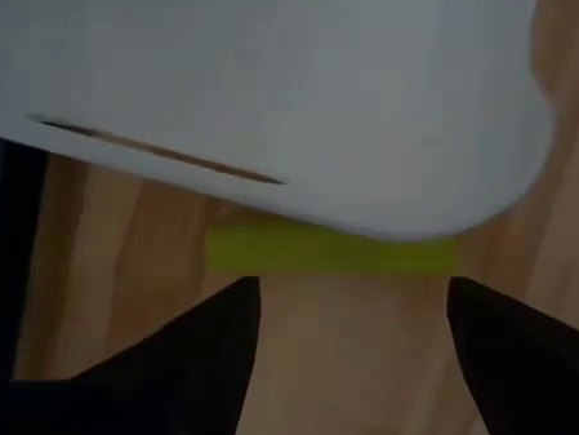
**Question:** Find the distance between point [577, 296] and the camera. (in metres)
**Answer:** 0.140 m

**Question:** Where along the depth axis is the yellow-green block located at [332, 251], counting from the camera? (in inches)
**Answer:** 5.4 in

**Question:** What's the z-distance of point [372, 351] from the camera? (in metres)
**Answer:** 0.154 m

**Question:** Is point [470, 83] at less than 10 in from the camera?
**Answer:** Yes

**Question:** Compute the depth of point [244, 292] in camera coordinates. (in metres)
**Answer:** 0.094 m

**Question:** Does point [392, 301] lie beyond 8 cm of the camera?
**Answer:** Yes

